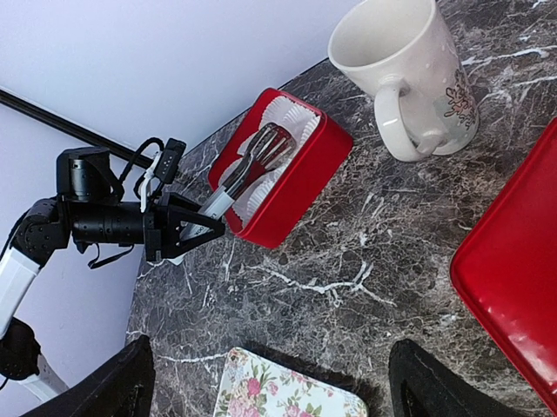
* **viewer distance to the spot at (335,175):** 35 cm
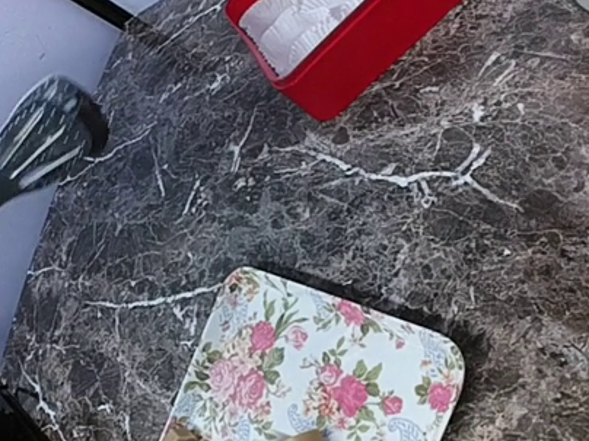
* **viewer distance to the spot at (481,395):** 25 cm
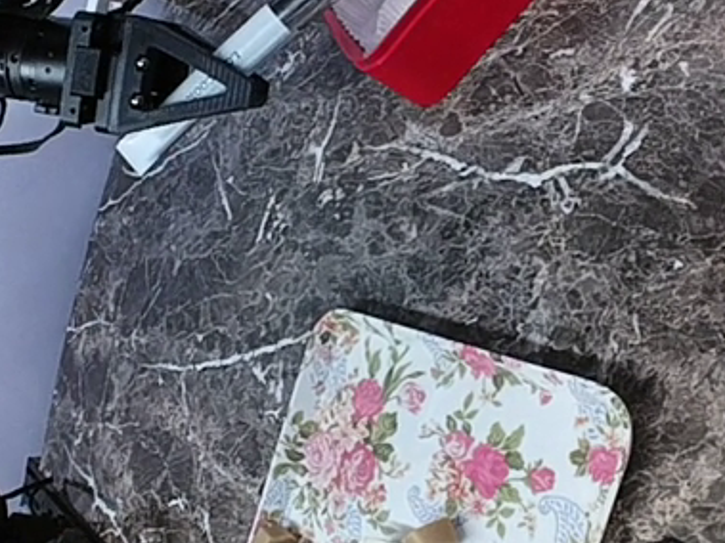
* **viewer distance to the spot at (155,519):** 51 cm
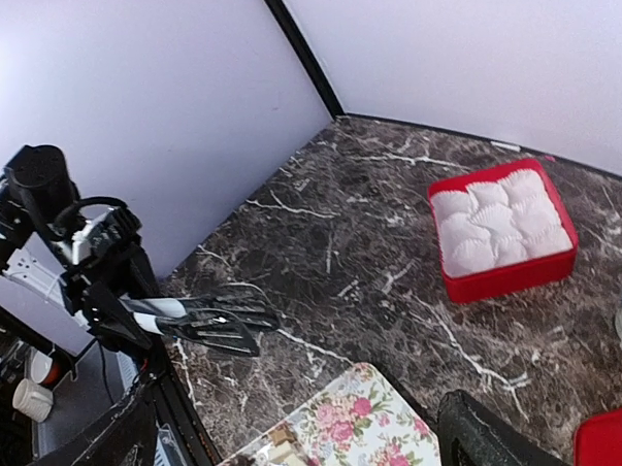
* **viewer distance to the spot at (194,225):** 85 cm
